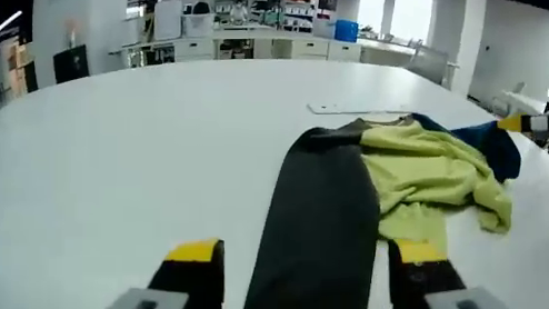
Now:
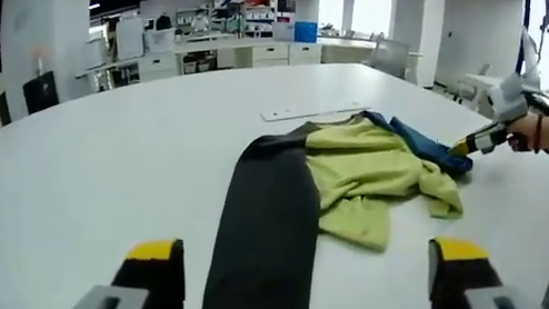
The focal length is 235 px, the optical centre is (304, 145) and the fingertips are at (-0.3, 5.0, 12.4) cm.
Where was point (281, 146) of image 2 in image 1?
[335, 140]
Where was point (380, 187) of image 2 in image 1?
[438, 194]
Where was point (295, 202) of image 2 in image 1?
[351, 203]
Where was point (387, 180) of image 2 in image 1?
[444, 187]
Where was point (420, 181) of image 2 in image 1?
[475, 191]
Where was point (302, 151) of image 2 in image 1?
[358, 149]
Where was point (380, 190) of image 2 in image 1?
[438, 198]
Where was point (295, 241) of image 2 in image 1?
[353, 246]
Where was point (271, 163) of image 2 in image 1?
[324, 158]
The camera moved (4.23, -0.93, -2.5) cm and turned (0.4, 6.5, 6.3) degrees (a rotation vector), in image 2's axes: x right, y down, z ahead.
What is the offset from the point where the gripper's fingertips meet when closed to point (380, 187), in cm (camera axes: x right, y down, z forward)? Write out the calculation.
Same point in image 1: (438, 194)
Lens distortion: too large to triangulate
Depth ≈ 30.0 cm
Right of the camera ≈ 10.3 cm
Down from the camera ≈ 5.6 cm
Offset = (right, down, depth) - fingertips = (10.3, 5.6, 30.0) - (-0.3, 5.0, 12.4) = (10.6, 0.6, 17.6) cm
Is that point where the fingertips would close? no
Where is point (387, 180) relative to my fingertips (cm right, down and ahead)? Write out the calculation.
Same point in image 1: (444, 187)
Lens distortion: too large to triangulate
Depth ≈ 30.8 cm
Right of the camera ≈ 11.5 cm
Down from the camera ≈ 4.8 cm
Offset = (right, down, depth) - fingertips = (11.5, 4.8, 30.8) - (-0.3, 5.0, 12.4) = (11.8, -0.2, 18.4) cm
Is that point where the fingertips would close? no
